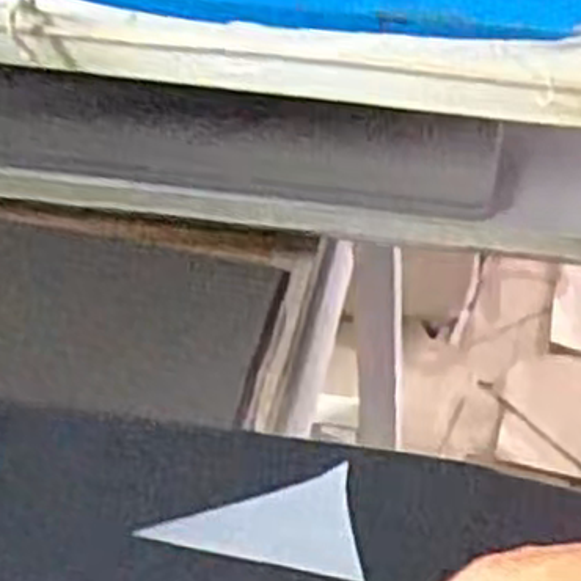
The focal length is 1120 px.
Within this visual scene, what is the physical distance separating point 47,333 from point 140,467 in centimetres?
19.6

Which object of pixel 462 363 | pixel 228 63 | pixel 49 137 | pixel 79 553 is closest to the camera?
pixel 79 553

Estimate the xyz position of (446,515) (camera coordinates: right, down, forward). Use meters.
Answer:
(0.065, 0.093, 0.462)

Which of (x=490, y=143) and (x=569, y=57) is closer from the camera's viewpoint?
(x=569, y=57)

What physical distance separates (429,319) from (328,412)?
1.137ft

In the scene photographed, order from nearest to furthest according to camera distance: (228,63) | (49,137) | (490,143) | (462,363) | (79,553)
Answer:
(79,553), (228,63), (490,143), (49,137), (462,363)

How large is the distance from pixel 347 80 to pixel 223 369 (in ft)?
0.64

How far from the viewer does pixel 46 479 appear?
47.8 cm

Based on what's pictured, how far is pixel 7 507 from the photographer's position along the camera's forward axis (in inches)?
18.51

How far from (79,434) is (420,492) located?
0.15 meters

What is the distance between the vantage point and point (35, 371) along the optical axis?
64.7cm

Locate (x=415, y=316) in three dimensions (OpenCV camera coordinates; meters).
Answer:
(0.178, 0.037, 1.587)

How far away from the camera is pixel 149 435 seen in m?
0.49

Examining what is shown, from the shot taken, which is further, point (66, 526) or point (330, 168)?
point (330, 168)

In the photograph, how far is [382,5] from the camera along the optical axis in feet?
1.56

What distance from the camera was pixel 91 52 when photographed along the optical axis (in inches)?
20.66

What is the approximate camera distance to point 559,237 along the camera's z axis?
0.58 metres

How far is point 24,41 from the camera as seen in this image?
52.7 cm

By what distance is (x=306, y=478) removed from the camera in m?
0.47

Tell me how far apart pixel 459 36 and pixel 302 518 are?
0.21 metres

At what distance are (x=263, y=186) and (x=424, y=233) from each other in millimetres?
90

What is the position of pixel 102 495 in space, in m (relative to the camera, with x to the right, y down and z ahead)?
(-0.075, 0.083, 0.471)

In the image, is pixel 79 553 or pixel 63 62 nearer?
pixel 79 553
